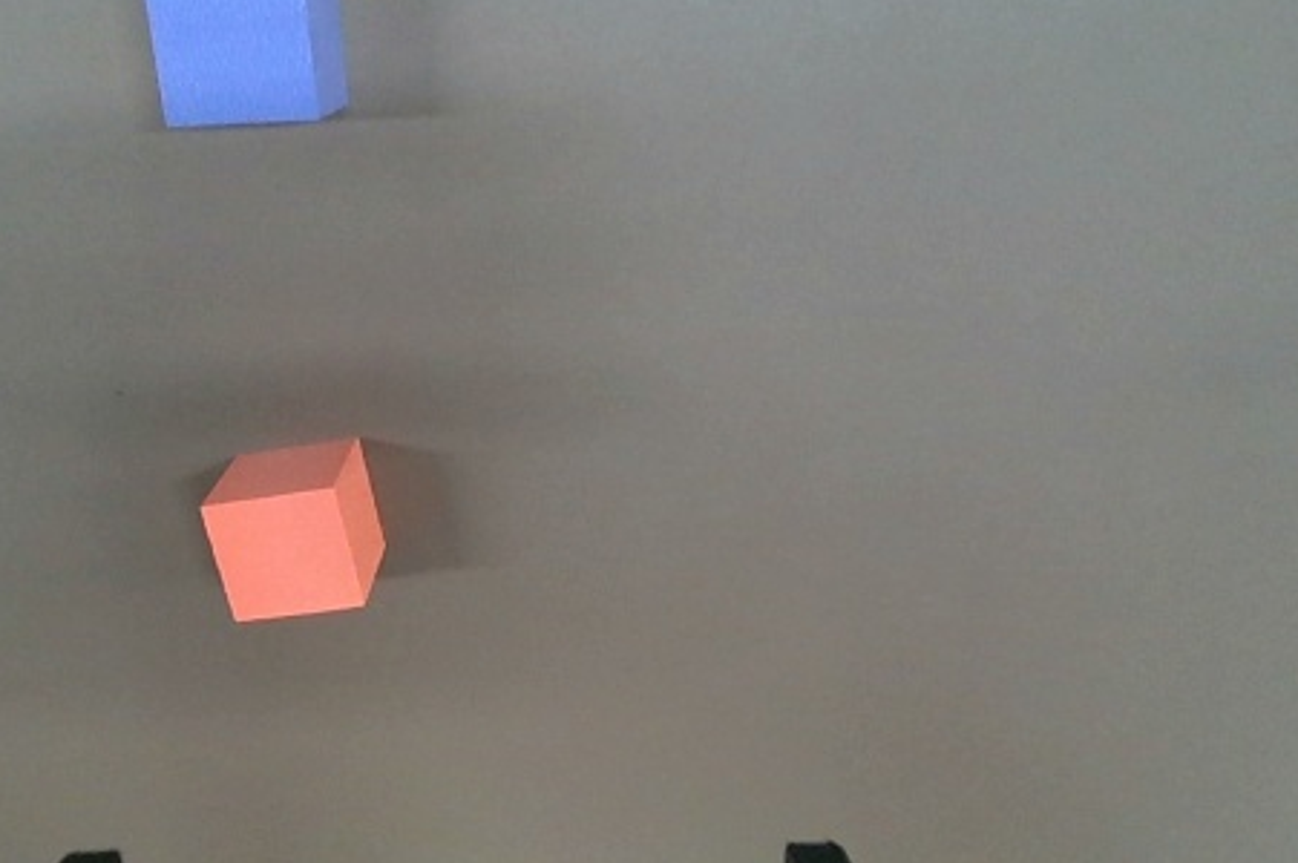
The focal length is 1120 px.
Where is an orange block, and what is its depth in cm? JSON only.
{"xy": [289, 513], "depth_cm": 48.8}
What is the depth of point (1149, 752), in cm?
59.3
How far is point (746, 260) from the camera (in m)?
0.50
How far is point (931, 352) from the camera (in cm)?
50.9
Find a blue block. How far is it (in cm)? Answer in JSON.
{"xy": [246, 24], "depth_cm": 40.7}
